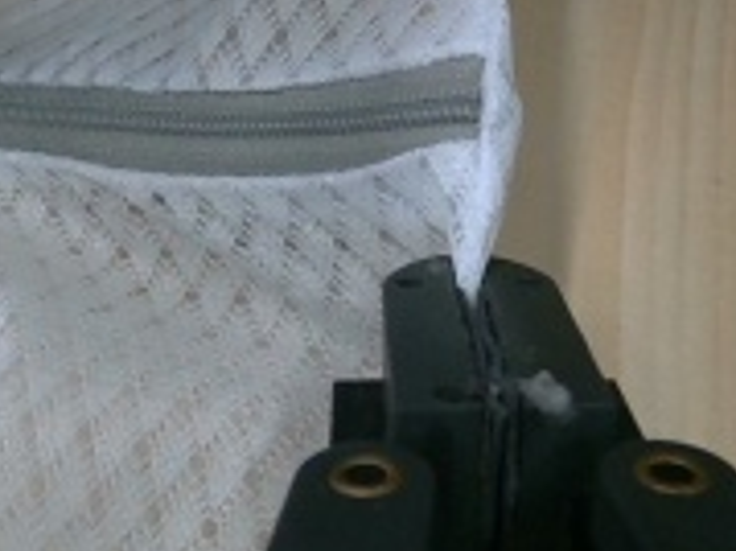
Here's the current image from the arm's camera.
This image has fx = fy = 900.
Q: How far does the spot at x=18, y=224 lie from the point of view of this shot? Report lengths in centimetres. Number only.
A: 14
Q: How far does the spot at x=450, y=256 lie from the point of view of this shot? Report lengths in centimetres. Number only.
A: 11
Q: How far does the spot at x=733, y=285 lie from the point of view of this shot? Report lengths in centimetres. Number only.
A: 12
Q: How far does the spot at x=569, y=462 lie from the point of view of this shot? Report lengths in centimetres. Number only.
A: 7
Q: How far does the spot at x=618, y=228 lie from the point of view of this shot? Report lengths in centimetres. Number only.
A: 13
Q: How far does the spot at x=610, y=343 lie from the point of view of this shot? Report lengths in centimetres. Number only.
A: 12
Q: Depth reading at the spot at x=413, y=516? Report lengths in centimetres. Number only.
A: 6
